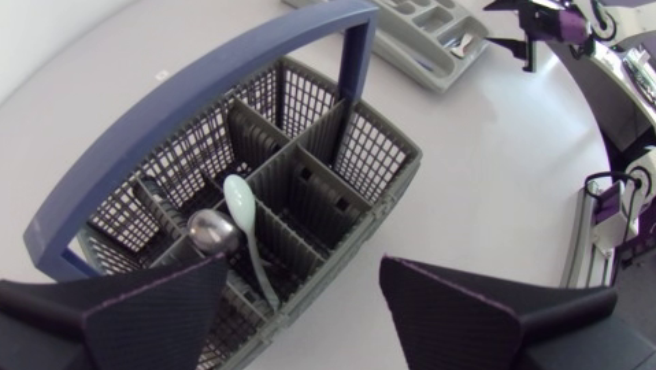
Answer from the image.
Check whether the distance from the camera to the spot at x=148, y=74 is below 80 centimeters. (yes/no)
yes
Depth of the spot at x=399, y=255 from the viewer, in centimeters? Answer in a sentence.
The spot at x=399, y=255 is at a depth of 30.9 centimeters.
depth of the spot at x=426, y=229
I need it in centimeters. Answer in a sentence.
Measured from the camera, the spot at x=426, y=229 is 32.7 centimeters away.
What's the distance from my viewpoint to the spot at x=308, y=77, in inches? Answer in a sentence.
The estimated depth of the spot at x=308, y=77 from the camera is 9.9 inches.
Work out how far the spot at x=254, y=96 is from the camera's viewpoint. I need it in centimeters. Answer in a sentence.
The camera sees the spot at x=254, y=96 at a depth of 25.8 centimeters.
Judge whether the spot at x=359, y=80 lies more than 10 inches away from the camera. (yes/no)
no
